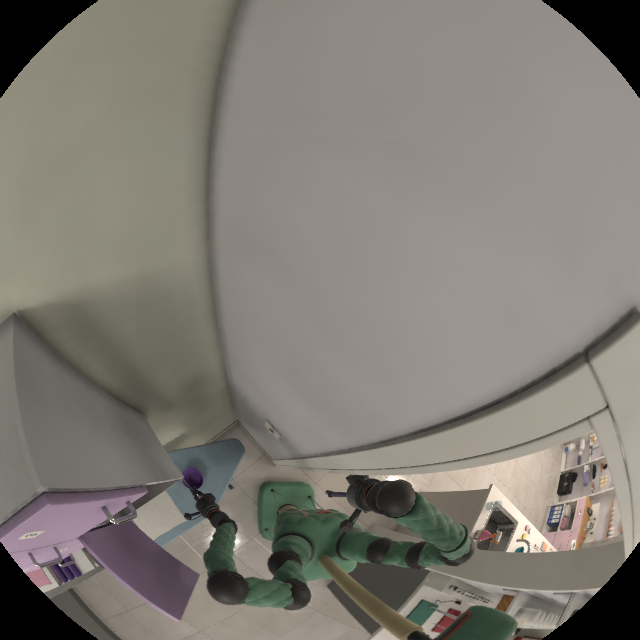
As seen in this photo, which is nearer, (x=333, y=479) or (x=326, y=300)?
(x=326, y=300)

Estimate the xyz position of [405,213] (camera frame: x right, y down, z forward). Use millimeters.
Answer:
(58, -72, 140)

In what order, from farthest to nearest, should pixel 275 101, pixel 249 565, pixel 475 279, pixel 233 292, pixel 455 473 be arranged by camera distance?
pixel 455 473, pixel 249 565, pixel 233 292, pixel 275 101, pixel 475 279

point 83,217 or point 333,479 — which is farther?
point 333,479

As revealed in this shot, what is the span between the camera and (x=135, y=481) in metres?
0.260

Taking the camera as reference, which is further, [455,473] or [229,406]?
[455,473]

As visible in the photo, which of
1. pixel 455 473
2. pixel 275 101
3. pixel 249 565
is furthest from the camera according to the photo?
pixel 455 473

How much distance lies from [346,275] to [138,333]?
448mm

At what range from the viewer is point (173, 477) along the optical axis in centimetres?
45.6

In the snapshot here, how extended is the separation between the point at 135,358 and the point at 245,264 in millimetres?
374

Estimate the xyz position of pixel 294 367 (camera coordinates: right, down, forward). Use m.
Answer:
(-0.042, 0.079, 0.382)

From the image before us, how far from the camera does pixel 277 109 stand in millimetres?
153

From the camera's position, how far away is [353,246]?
0.185m

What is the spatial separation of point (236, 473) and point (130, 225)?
197.9 centimetres

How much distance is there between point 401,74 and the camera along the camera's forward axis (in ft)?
0.267

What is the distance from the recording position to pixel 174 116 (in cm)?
17.0

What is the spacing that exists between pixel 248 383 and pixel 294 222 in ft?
1.960

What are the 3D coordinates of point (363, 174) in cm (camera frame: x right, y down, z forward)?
(3.1, -10.5, 14.4)

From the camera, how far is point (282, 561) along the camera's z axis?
448mm

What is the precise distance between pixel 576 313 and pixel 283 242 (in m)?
0.268

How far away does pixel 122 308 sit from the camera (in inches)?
12.50

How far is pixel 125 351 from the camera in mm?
383

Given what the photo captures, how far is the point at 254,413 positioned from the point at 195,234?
0.809 m
